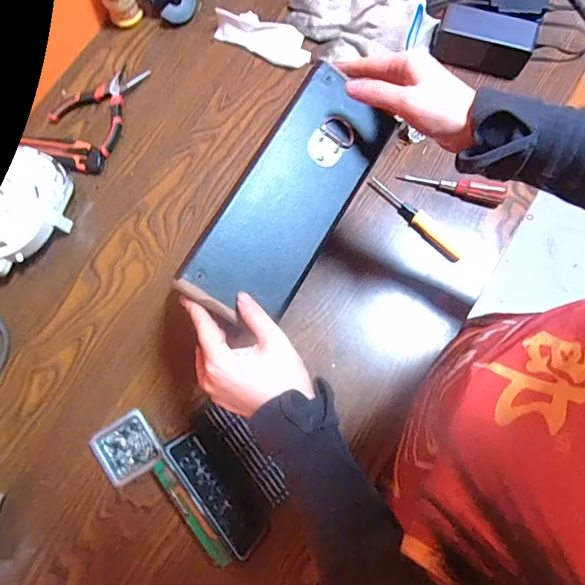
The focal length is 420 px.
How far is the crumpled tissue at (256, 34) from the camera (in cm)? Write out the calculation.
Opposite edges: (217, 23), (311, 55)
Real size across the view ≈ 14.3 cm
Apparent size = √((311 - 217)² + (55 - 23)²) = 99 px
Depth = focal length × real size / apparent size = 420 × 14.3 / 99 = 60.7 cm
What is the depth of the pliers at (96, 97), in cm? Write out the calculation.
Opposite edges: (149, 69), (98, 148)
Real size across the view ≈ 13.5 cm
Apparent size = √((149 - 98)² + (148 - 69)²) = 94 px
Depth = focal length × real size / apparent size = 420 × 13.5 / 94 = 60.3 cm
